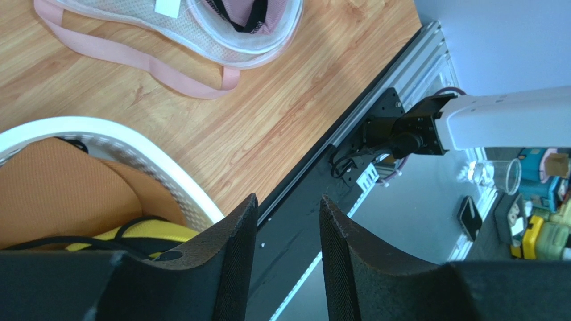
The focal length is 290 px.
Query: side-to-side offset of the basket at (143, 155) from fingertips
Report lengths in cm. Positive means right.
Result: -12.1
